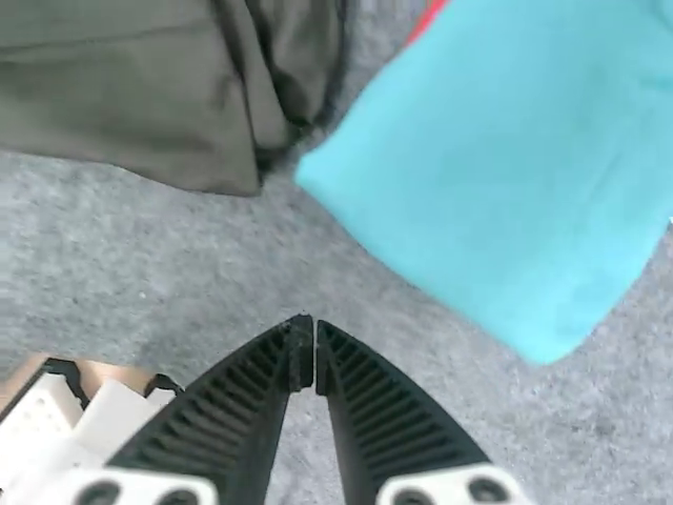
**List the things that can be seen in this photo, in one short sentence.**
There is a turquoise cloth, a dark olive-grey cloth, a bit of something red, a white and black object in the lower left corner, and a gripper with black ridged fingers, all over a grey speckled surface.

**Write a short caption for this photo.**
A robot gripper points toward pieces of fabric lying on a grey speckled surface.

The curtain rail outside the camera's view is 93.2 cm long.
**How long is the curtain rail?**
The curtain rail is 93.2 cm long.

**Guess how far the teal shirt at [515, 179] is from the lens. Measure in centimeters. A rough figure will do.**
19 cm.

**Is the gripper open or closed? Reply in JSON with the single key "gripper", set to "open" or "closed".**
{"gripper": "closed"}

